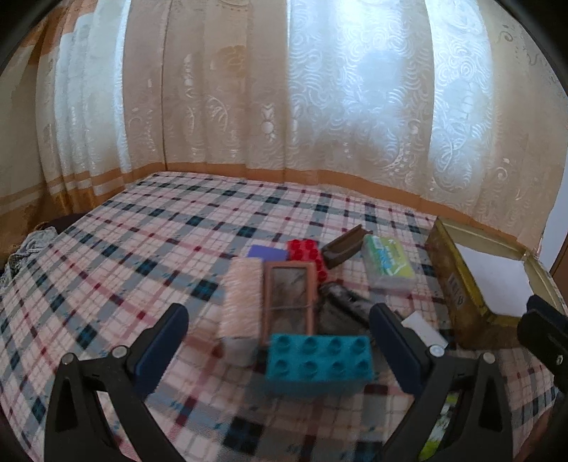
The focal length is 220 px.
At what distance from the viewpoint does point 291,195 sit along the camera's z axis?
1.277 ft

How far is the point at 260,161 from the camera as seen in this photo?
41.5 cm

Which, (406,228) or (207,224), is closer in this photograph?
(207,224)

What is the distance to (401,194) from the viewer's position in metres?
0.372

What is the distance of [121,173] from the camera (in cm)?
47.9

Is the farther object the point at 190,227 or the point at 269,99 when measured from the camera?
the point at 269,99

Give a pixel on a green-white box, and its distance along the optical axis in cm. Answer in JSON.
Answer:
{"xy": [389, 265], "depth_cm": 20.3}

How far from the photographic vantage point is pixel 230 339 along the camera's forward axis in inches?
4.72

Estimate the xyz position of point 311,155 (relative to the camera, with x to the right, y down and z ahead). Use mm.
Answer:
(64, -167, 390)

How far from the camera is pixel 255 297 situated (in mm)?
144

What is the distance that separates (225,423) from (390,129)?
44.5cm

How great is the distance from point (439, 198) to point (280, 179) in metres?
0.337

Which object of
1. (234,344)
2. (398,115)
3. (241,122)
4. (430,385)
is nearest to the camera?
(430,385)

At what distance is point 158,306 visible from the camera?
176mm

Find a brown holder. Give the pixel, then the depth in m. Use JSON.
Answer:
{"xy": [343, 247], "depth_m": 0.244}

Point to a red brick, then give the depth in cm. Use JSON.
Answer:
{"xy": [306, 252], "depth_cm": 22.3}

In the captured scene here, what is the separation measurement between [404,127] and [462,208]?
21.5cm

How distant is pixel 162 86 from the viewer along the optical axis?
1.144ft

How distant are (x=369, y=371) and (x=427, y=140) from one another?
0.384 meters

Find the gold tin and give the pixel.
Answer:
[472,281]

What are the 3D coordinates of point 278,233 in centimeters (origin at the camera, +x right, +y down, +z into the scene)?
(0.1, -1.2, 28.4)

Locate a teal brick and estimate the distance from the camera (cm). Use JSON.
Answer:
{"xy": [318, 363], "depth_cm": 10.6}

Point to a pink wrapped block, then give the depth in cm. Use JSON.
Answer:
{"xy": [241, 302], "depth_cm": 14.0}
